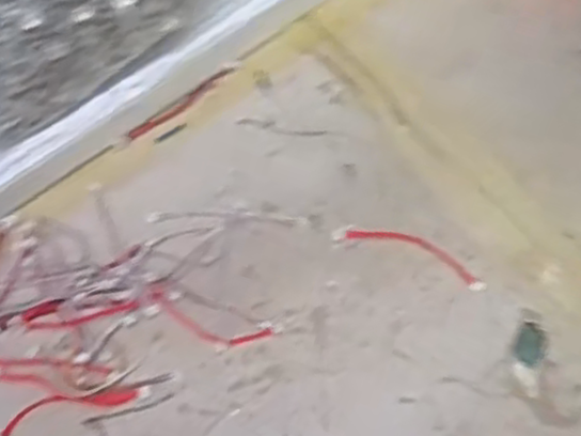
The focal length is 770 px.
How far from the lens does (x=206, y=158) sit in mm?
467

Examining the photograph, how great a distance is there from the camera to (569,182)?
1.473 ft

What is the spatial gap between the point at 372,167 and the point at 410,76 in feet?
0.224

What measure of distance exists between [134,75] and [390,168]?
15.9 centimetres

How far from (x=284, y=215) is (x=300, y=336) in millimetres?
73

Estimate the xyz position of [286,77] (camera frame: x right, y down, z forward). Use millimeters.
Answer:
(-2, -87, 487)

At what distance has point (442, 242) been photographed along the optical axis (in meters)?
0.443

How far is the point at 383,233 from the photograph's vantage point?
0.439m

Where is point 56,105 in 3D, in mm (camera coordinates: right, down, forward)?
(-130, -62, 433)

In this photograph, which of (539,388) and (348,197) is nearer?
(539,388)

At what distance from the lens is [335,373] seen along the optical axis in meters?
0.408

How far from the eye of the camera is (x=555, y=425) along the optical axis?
39.1 cm

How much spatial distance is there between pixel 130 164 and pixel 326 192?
0.119 metres

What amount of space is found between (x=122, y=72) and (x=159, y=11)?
0.043 m

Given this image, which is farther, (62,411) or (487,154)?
(487,154)

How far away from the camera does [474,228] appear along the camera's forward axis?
0.445 m

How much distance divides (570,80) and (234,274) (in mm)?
237

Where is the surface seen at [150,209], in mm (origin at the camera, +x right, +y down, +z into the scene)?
(-82, -4, 454)

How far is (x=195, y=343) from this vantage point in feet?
1.359

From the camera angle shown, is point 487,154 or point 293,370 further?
point 487,154

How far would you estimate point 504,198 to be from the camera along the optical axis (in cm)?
45.1
